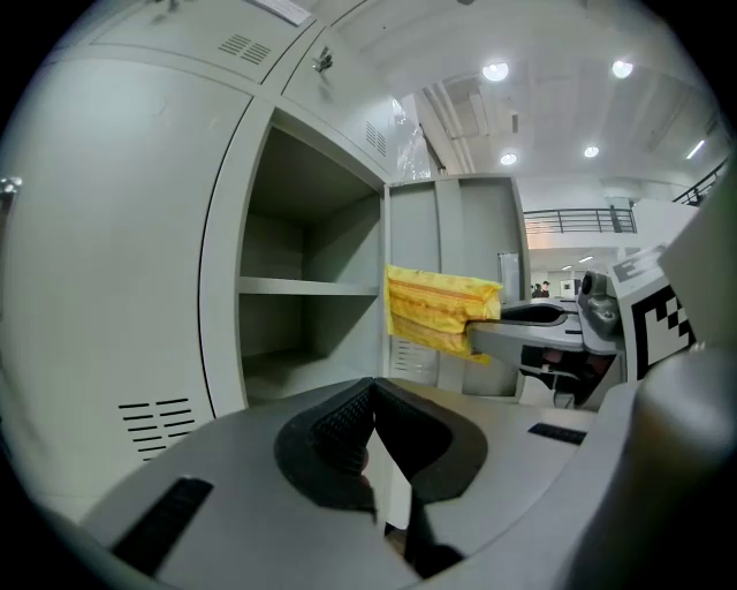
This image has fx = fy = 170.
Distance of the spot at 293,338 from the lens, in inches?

Roughly 23.0 in.

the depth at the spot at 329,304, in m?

Looks like 0.502 m.

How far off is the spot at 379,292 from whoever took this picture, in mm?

Depth: 388 mm.

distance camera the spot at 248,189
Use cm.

It's 13.5 cm away.

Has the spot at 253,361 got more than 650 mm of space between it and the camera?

No.

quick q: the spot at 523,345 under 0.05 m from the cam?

No.

